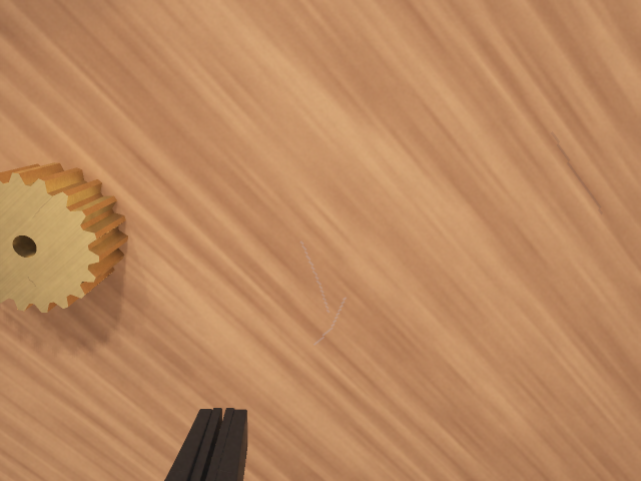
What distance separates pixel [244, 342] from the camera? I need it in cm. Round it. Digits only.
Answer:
17
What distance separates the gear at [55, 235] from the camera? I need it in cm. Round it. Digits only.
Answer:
13
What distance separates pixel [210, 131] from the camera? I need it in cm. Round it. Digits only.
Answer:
14
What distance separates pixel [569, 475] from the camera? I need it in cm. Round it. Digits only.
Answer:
19
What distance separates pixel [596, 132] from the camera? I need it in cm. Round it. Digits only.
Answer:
14
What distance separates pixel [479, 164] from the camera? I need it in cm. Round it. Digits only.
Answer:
14
